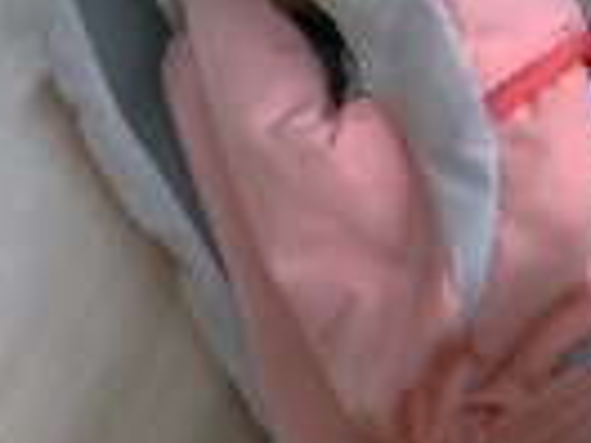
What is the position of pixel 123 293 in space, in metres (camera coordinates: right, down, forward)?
(-0.035, 0.015, 0.195)

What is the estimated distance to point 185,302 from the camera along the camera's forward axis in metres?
0.19

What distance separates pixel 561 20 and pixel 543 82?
0.01 metres

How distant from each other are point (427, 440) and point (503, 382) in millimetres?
14

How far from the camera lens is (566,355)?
4.56 inches

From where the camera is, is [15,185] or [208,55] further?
[15,185]

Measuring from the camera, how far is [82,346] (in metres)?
0.19

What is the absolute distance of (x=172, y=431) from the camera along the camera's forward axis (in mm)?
185

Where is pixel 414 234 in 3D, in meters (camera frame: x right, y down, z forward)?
(0.015, 0.002, 0.130)

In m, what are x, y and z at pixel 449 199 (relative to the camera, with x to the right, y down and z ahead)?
(0.020, -0.003, 0.132)

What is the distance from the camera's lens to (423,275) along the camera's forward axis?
12.7 cm

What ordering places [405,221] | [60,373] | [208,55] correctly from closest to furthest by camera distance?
[405,221]
[208,55]
[60,373]

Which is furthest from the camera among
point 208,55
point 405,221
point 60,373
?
point 60,373

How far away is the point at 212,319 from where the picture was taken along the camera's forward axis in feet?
0.61

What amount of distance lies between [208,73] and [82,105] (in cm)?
4.6

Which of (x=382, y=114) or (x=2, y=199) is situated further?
(x=2, y=199)

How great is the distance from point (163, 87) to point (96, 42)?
0.057 ft

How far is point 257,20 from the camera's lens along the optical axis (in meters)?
0.16

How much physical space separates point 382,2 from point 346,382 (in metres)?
0.05

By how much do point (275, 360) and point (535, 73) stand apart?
6.4cm

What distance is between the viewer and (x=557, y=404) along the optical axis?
109mm

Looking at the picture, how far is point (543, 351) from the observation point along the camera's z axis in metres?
0.12

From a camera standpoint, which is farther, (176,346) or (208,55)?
(176,346)
